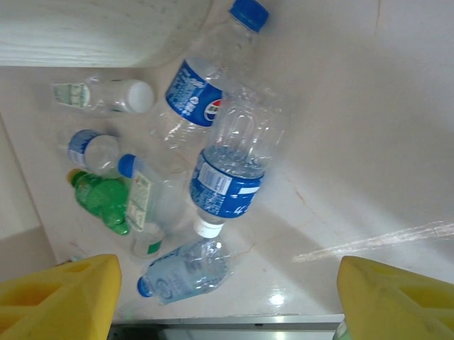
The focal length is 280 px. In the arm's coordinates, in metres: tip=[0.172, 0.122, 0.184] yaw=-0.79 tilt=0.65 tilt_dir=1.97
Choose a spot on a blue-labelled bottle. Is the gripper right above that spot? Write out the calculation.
Blue-labelled bottle: pixel (245, 136)
Where the gripper would land: (350, 170)
Error right in the image ≈ -0.076 m
Error up in the image ≈ 0.027 m
Image right, in the arm's axes = (cos(yaw), sin(yaw)) = (cos(-0.79), sin(-0.79)) = (0.704, -0.710)
Image up, in the arm's axes = (-sin(yaw), cos(yaw)) = (0.710, 0.704)
Move = error right · image right + error up · image up = -0.076 · (0.704, -0.710) + 0.027 · (0.710, 0.704) = (-0.034, 0.073) m
Target = tip + move = (0.172, 0.122) + (-0.034, 0.073) = (0.138, 0.195) m
Distance to move = √((-0.034)² + 0.073²) = 0.081 m
Lined up (within 0.02 m)? 0.081 ≥ 0.02, so no
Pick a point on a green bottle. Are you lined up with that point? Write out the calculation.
Green bottle: pixel (103, 196)
Where the gripper would land: (350, 170)
Error right in the image ≈ -0.302 m
Error up in the image ≈ -0.073 m
Image right, in the arm's axes = (cos(yaw), sin(yaw)) = (cos(-0.79), sin(-0.79)) = (0.704, -0.710)
Image up, in the arm's axes = (-sin(yaw), cos(yaw)) = (0.710, 0.704)
Move = error right · image right + error up · image up = -0.302 · (0.704, -0.710) + (-0.073) · (0.710, 0.704) = (-0.264, 0.163) m
Target = tip + move = (0.172, 0.122) + (-0.264, 0.163) = (-0.092, 0.285) m
Distance to move = √((-0.264)² + 0.163²) = 0.310 m
Lined up (within 0.02 m)? 0.310 ≥ 0.02, so no
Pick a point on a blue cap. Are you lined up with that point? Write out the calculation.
Blue cap: pixel (125, 166)
Where the gripper would land: (350, 170)
Error right in the image ≈ -0.262 m
Error up in the image ≈ -0.027 m
Image right, in the arm's axes = (cos(yaw), sin(yaw)) = (cos(-0.79), sin(-0.79)) = (0.704, -0.710)
Image up, in the arm's axes = (-sin(yaw), cos(yaw)) = (0.710, 0.704)
Move = error right · image right + error up · image up = -0.262 · (0.704, -0.710) + (-0.027) · (0.710, 0.704) = (-0.204, 0.167) m
Target = tip + move = (0.172, 0.122) + (-0.204, 0.167) = (-0.032, 0.289) m
Distance to move = √((-0.204)² + 0.167²) = 0.264 m
Lined up (within 0.02 m)? 0.264 ≥ 0.02, so no
